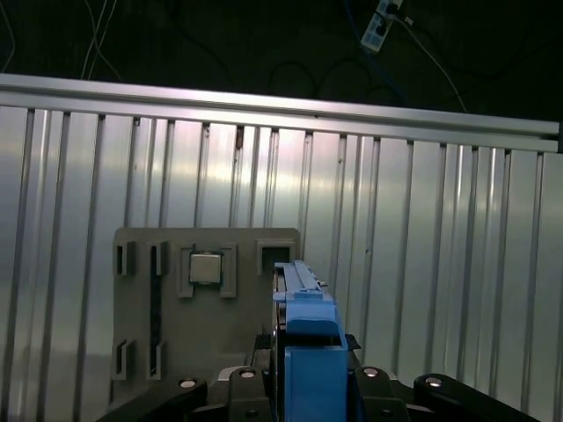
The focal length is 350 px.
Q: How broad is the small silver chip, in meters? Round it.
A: approx. 0.03 m
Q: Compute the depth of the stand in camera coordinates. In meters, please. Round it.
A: approx. 0.37 m
